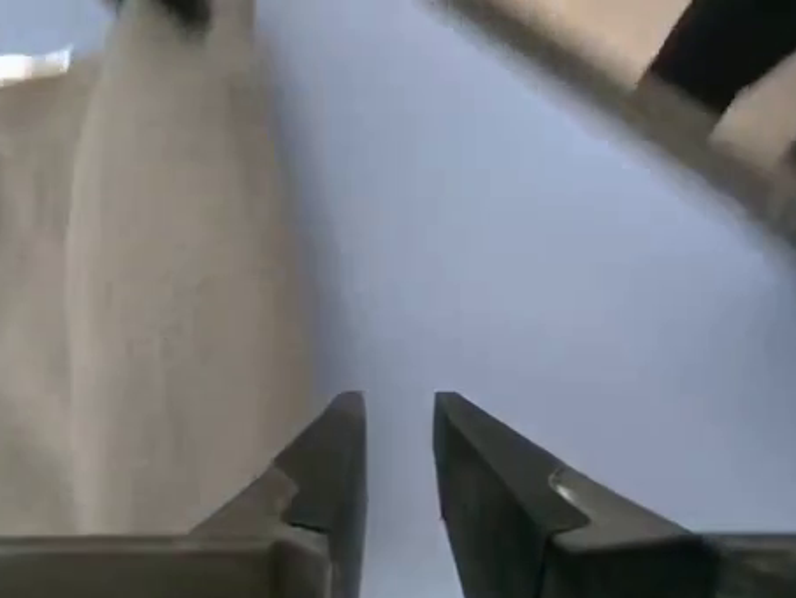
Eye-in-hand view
- Estimate how far the white tag near (14, 69) sits to the left or right of the gripper tips. I need it in cm.
- left by 17 centimetres
- tell me up or down in the wrist image to point at the white tag near (14, 69)
- up
